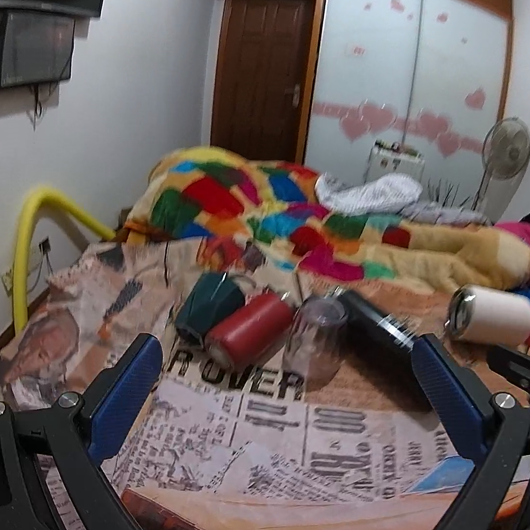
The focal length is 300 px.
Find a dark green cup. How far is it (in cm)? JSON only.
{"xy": [209, 304], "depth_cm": 35.6}
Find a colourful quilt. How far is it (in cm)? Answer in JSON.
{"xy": [287, 225], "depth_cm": 88.2}
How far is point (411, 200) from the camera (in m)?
0.940
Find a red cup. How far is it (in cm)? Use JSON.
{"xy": [250, 333], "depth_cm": 33.6}
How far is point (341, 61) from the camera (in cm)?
182.2
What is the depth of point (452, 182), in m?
2.079
